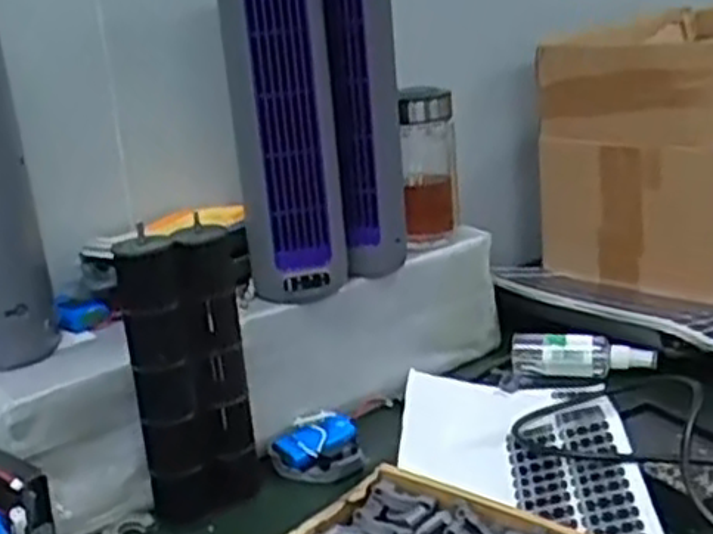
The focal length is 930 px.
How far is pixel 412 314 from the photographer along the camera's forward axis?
0.886 meters

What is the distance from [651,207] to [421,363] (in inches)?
14.21

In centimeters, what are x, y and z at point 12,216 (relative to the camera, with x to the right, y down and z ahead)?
(-25.8, -3.8, 68.9)

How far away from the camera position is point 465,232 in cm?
94.1

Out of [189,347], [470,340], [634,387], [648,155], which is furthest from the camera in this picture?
[648,155]

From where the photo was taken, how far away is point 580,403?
0.830 metres

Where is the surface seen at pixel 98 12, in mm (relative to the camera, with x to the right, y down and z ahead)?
(-222, -219, 787)

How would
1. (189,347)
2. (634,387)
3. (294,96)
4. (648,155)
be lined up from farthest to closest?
(648,155) > (634,387) > (294,96) > (189,347)

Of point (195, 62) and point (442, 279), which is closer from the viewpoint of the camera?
point (195, 62)

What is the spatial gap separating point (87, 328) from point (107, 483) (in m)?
0.132

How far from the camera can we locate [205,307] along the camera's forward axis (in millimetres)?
665

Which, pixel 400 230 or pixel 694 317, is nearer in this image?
pixel 400 230

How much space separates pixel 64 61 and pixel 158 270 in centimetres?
28.1

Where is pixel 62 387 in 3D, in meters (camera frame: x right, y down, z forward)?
(-0.213, 0.087, 0.669)

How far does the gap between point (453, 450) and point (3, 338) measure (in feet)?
1.223

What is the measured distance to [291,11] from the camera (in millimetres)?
729

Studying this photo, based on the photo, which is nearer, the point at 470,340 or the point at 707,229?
the point at 470,340

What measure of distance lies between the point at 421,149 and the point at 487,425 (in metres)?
0.278

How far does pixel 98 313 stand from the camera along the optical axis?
751 mm

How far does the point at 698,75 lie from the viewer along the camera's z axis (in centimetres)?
104.5

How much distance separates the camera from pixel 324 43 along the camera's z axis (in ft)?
2.443

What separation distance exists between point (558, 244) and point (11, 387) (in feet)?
2.295

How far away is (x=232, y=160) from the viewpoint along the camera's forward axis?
0.788m
